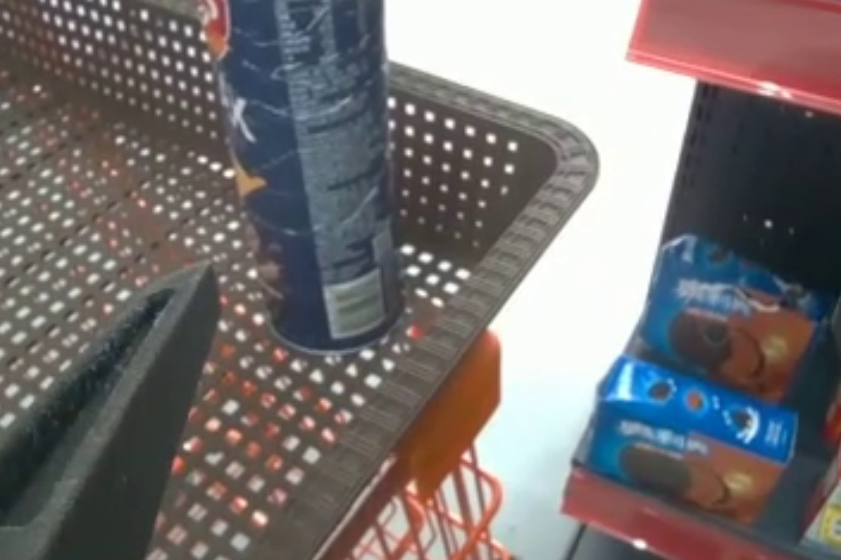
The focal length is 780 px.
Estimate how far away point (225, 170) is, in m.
0.445
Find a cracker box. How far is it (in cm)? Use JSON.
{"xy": [689, 439], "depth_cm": 58.0}
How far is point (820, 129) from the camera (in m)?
0.665
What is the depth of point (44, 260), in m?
0.401
